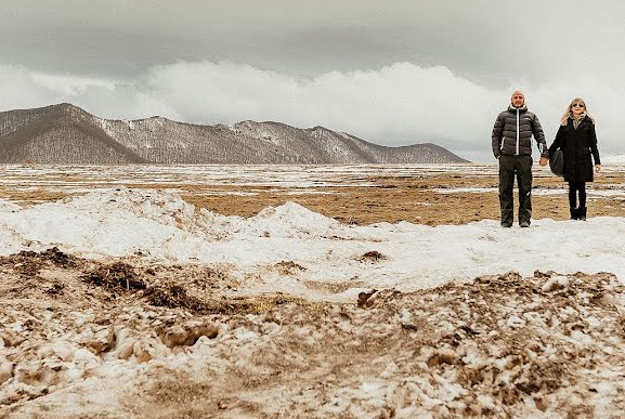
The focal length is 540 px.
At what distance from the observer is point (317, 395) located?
20.0ft

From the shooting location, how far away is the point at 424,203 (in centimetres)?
3761

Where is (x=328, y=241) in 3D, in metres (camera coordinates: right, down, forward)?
(0.45, 1.00, 16.54)

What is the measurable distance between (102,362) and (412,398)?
3993mm

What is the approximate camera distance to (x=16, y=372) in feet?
20.9

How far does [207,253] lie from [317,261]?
3.12m

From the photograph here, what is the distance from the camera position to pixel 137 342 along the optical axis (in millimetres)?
7261

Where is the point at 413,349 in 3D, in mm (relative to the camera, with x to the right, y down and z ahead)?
(1266, 1802, 7100)

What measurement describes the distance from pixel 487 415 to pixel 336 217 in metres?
22.8

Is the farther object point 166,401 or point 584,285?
point 584,285

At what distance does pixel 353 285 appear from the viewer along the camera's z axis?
40.2 feet

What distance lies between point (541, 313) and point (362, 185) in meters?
56.8

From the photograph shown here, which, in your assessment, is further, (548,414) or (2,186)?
(2,186)

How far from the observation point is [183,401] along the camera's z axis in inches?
234

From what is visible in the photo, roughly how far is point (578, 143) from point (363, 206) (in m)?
20.8

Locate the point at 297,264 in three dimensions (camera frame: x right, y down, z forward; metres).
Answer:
(-0.43, 1.45, 13.98)

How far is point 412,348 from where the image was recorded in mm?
7143

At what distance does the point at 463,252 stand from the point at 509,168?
296 centimetres

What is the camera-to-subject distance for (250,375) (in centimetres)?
668

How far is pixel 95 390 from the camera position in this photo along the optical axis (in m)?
6.03

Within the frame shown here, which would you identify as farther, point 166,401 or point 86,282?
point 86,282

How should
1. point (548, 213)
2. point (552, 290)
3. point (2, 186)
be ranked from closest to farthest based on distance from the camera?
point (552, 290) → point (548, 213) → point (2, 186)

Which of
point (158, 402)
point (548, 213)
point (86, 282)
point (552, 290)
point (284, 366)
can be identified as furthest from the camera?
point (548, 213)
